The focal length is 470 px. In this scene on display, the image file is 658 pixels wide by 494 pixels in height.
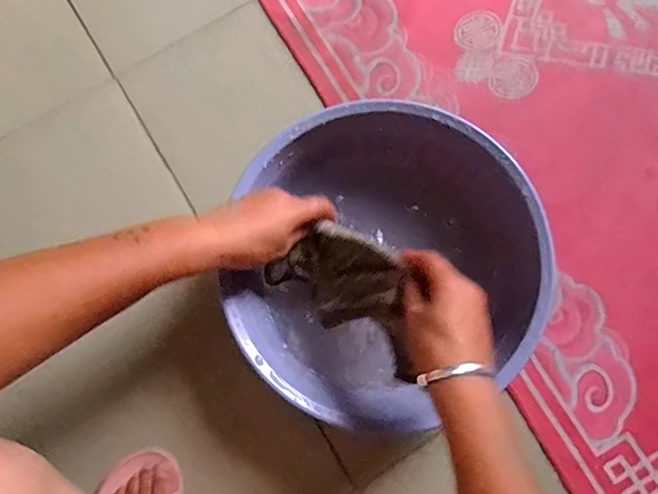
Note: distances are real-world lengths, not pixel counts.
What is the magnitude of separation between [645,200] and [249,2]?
22.68 inches

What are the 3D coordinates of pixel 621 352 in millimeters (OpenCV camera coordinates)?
(345, 125, 550)

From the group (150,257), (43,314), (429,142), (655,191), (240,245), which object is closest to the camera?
(43,314)

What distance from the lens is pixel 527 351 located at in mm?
442

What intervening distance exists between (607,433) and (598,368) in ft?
0.242

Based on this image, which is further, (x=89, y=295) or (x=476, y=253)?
(x=476, y=253)

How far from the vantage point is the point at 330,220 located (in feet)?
1.552

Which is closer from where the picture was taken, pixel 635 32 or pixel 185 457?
pixel 185 457

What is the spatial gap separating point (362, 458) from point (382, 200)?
30.3 centimetres

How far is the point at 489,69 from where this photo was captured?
0.618 metres

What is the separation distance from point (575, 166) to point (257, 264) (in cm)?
43.4

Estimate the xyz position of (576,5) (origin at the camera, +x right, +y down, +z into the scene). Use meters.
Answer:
(0.338, -0.331, 0.638)

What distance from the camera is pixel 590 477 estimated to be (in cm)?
53.1

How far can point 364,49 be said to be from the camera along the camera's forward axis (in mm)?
627

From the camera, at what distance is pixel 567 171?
0.591m

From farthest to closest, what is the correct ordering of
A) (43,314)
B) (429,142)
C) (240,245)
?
(429,142)
(240,245)
(43,314)

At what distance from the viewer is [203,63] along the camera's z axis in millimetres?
631

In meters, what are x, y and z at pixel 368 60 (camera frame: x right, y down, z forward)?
(0.053, -0.249, 0.622)

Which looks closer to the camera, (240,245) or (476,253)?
(240,245)

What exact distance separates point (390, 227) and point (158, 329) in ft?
1.006

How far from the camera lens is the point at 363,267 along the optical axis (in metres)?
0.468

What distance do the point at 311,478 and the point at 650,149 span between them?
23.17 inches

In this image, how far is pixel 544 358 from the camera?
22.02 inches
